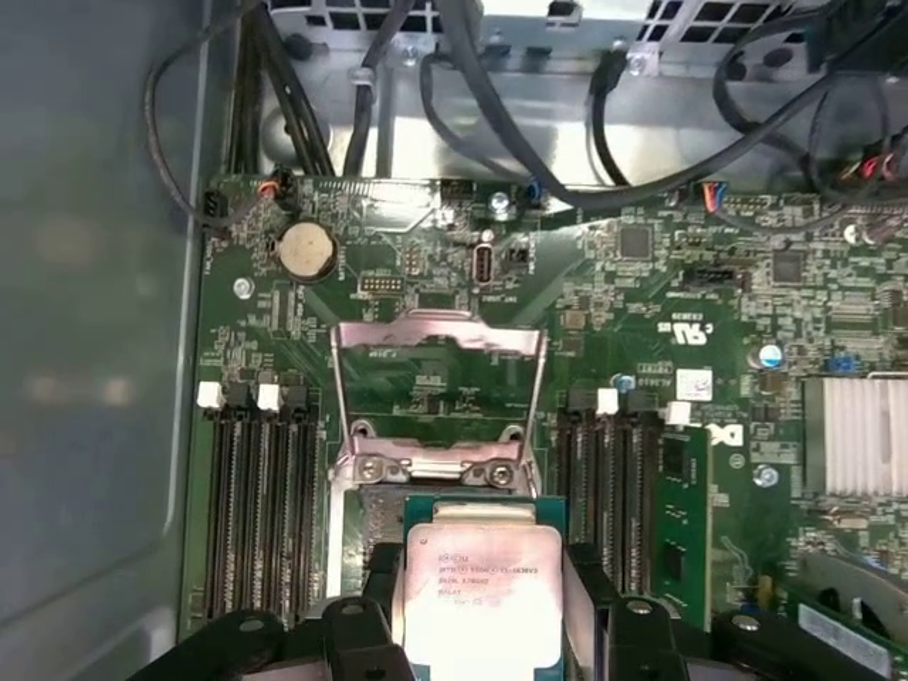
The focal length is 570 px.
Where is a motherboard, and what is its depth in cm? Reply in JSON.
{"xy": [663, 386], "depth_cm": 20.7}
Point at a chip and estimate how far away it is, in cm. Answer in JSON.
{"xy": [634, 240], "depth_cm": 21.1}
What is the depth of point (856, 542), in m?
0.202
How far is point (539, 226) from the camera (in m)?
0.212
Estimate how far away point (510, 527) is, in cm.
15.6
